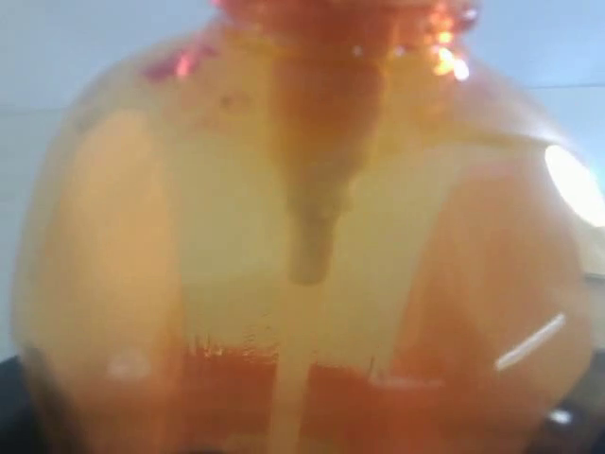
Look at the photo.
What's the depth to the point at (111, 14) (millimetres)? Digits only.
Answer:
383
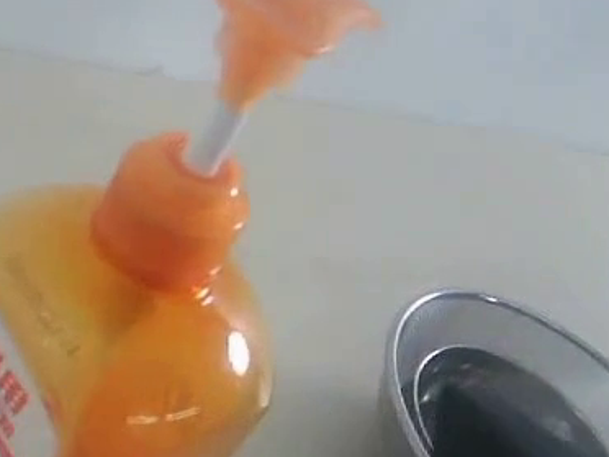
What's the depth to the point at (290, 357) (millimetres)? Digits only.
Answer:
534
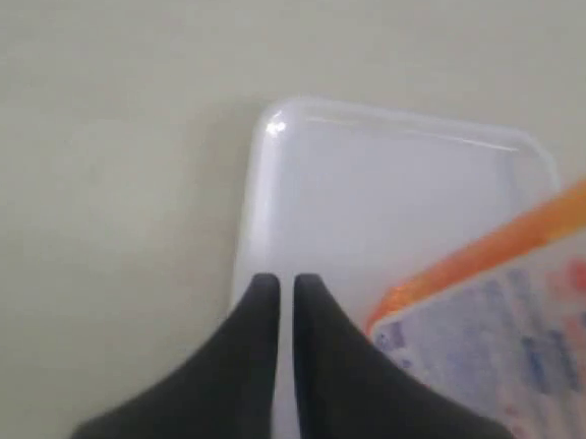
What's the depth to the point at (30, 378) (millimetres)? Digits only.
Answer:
241
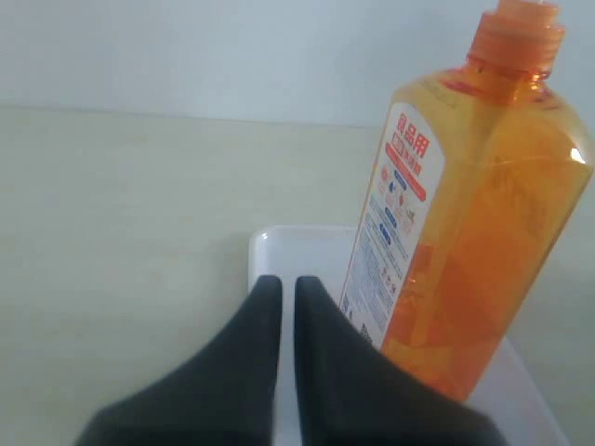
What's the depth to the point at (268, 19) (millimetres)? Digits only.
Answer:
605
